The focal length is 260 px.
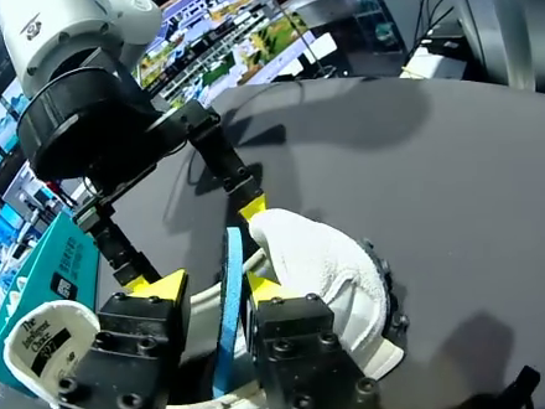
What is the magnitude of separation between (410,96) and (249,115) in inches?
13.76

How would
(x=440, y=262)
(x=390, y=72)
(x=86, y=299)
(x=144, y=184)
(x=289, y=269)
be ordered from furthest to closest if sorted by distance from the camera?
(x=390, y=72)
(x=144, y=184)
(x=86, y=299)
(x=440, y=262)
(x=289, y=269)

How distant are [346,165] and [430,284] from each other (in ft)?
0.533

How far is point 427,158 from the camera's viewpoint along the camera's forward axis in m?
0.217

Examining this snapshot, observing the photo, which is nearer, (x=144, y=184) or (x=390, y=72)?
(x=144, y=184)

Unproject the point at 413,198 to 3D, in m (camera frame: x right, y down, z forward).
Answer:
(0.123, -0.002, 0.205)

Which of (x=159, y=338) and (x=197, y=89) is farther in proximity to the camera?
(x=197, y=89)

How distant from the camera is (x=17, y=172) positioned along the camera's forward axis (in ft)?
11.178

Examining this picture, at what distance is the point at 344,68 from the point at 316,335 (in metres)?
2.554

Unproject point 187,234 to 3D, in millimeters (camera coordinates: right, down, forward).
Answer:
(-125, 47, 374)

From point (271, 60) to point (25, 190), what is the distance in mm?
5164

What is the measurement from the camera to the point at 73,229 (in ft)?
1.640

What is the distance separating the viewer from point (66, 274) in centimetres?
36.9

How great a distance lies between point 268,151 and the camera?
0.397 meters

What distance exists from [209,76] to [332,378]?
2.540 metres

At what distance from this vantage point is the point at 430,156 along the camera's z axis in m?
0.216

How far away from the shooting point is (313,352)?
68 millimetres

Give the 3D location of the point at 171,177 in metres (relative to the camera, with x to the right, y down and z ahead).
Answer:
(-0.234, -0.060, 0.576)

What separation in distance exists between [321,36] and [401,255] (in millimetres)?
3404

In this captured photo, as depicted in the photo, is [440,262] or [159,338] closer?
[159,338]

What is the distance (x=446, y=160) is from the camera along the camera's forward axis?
201 mm

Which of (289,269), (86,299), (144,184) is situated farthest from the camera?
(144,184)

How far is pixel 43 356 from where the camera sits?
0.079 meters
